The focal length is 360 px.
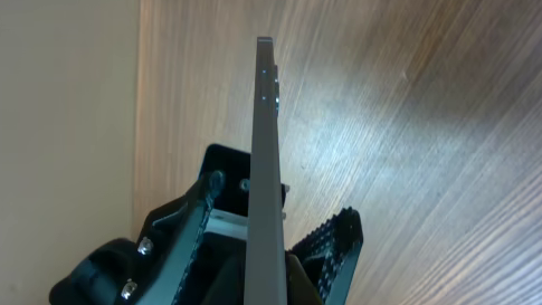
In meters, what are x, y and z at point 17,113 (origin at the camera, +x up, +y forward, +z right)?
(0.051, 0.456, -0.327)

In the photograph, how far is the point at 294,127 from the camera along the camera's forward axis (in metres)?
0.445

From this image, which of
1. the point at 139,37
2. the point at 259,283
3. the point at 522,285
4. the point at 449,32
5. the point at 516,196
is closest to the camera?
the point at 259,283

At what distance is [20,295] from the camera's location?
0.658 metres

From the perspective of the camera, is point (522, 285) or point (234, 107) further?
point (234, 107)

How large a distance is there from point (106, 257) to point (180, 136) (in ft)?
1.157

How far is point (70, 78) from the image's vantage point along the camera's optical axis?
0.491 metres

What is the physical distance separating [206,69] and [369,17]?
0.784 ft

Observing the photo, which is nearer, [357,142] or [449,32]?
[449,32]

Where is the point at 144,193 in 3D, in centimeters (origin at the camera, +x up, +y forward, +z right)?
(-8.5, 74.5, -26.0)

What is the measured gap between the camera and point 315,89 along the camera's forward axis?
1.328ft

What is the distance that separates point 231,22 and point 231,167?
26.1 cm

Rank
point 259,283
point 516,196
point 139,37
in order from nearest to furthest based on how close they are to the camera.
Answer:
1. point 259,283
2. point 516,196
3. point 139,37

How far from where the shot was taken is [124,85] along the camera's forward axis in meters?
0.577

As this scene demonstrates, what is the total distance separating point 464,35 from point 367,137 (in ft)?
0.449

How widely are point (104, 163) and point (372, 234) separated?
1.555 ft

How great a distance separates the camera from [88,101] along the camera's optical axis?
0.538 metres

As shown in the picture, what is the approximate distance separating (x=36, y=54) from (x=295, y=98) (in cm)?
32.3

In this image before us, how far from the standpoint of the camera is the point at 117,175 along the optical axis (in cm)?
69.3

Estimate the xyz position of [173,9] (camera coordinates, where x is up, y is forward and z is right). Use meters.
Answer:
(0.194, 0.480, -0.132)

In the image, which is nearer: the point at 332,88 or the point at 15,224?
the point at 332,88

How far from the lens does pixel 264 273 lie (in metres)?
0.074

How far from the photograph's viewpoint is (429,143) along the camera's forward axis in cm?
35.5
